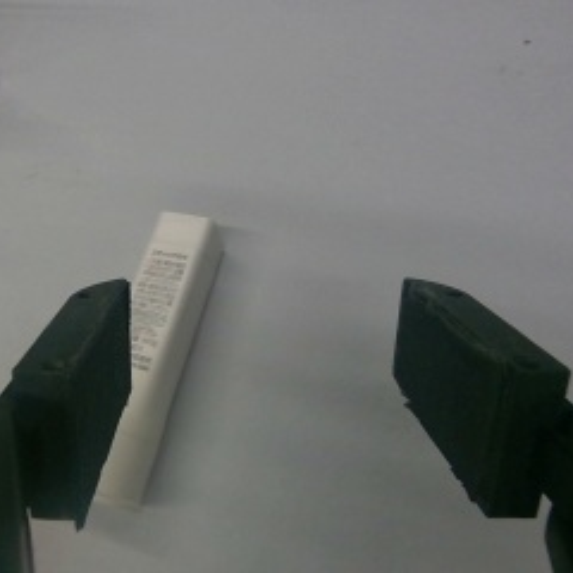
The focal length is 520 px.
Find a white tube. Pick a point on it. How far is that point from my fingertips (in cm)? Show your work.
Where the fingertips would meet: at (259, 316), depth ≈ 11.2 cm
White tube: at (163, 347), depth ≈ 14.6 cm
Forward = object depth − fingertip depth = 14.6 − 11.2 = 3.4 cm
Right of the fingertips ≈ -2.4 cm
Down from the fingertips ≈ 1.1 cm
Straight-line distance = √(forward² + right² + down²) = √(3.4² + (-2.4)² + 1.1²) = 4.3 cm
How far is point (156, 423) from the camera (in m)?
0.146
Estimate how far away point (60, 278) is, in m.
0.189
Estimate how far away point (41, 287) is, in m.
0.189
